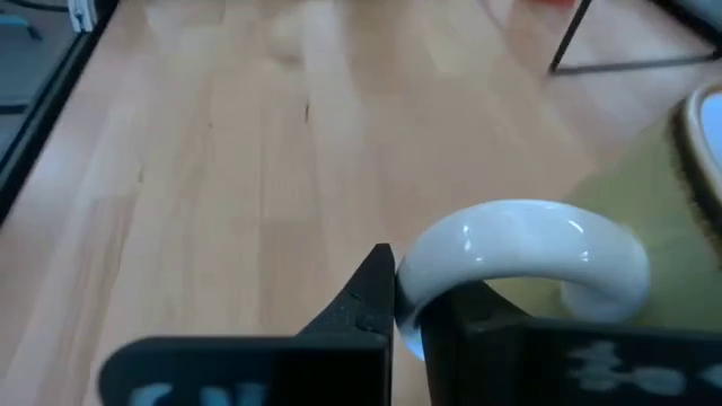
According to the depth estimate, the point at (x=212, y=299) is 233 mm from the camera.
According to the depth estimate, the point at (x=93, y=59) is 398 mm from the camera.
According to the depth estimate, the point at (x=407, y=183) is 295 mm from the camera.
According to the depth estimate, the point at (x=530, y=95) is 369 mm from the camera.
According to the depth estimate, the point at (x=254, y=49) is 413 mm from the camera.
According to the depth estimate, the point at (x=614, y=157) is 317 mm from the camera.
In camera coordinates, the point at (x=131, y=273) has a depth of 243 mm.
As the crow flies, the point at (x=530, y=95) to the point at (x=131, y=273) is 382 mm.
